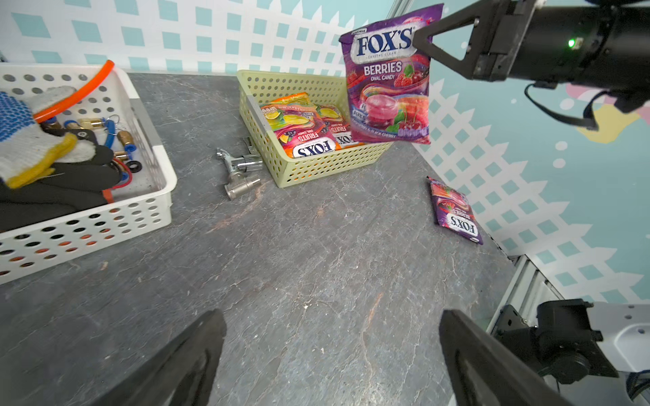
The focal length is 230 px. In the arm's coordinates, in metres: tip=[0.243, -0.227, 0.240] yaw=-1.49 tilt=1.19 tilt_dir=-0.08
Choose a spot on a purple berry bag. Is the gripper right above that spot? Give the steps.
Purple berry bag: pixel (387, 80)
Spot straight below the gripper: (253, 369)
Offset right in the image ≈ 0.089 m
Offset up in the image ≈ 0.288 m
Image right, in the arm's axes = (cos(yaw), sin(yaw)) = (cos(-1.49), sin(-1.49)) = (0.081, -0.997)
Image up, in the arm's axes = (-sin(yaw), cos(yaw)) = (0.997, 0.081)
Move = offset right × image right + offset up × image up = 0.089 × (0.081, -0.997) + 0.288 × (0.997, 0.081) = (0.294, -0.065) m
Target = tip + move = (0.243, -0.227) + (0.294, -0.065) = (0.537, -0.292) m
Length of the move = √(0.294² + (-0.065)²) = 0.301 m
Lined up (within 0.02 m)? 0.301 ≥ 0.02, so no
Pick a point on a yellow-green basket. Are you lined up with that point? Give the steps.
Yellow-green basket: pixel (317, 168)
Spot straight below the gripper: (253, 369)
Offset right in the image ≈ 0.051 m
Offset up in the image ≈ 0.282 m
Image right, in the arm's axes = (cos(yaw), sin(yaw)) = (cos(-1.49), sin(-1.49)) = (0.081, -0.997)
Image up, in the arm's axes = (-sin(yaw), cos(yaw)) = (0.997, 0.081)
Move = offset right × image right + offset up × image up = 0.051 × (0.081, -0.997) + 0.282 × (0.997, 0.081) = (0.285, -0.028) m
Target = tip + move = (0.243, -0.227) + (0.285, -0.028) = (0.528, -0.255) m
Length of the move = √(0.285² + (-0.028)²) = 0.286 m
Lined up (within 0.02 m)? 0.286 ≥ 0.02, so no
